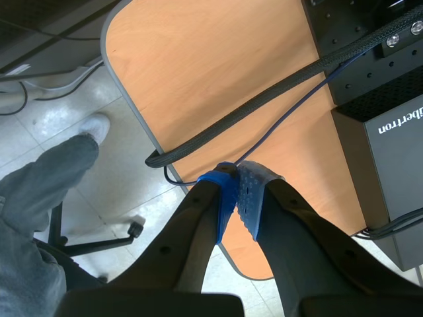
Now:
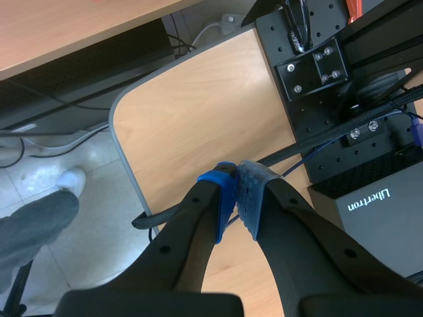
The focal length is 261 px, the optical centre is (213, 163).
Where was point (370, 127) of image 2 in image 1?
[413, 29]
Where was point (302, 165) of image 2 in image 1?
[325, 85]
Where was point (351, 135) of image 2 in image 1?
[388, 42]
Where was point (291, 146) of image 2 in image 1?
[313, 64]
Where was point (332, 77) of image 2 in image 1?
out of view
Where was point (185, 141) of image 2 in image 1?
[191, 68]
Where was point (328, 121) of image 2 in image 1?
[360, 27]
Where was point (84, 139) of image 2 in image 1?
[86, 76]
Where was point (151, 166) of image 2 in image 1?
[157, 100]
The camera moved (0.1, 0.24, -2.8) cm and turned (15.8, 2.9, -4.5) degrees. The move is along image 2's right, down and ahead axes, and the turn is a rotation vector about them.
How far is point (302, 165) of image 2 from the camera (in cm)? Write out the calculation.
Match in image 1: (325, 85)
Lens distortion: small
Corrected for the turn = (325, 85) rotated by (-15.8, -2.9, 4.5) degrees = (308, 168)
Parallax in x = 308 - 302 = 6 px, too small to triangulate
Depth by eye ≈ 38.9 cm
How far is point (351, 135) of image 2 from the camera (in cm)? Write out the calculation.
Match in image 1: (388, 42)
Lens distortion: small
Corrected for the turn = (388, 42) rotated by (-15.8, -2.9, 4.5) degrees = (363, 135)
Parallax in x = 363 - 351 = 12 px
Pixels from centre = 363 - 213 = 150 px
Depth = (focal length × move right - pixels from centre × move ahead) / parallax = (261 × 0.1 - 150 × (-2.8)) / 12 = (26.1 - (-420)) / 12 = 446.1 / 12 = 37.2 cm
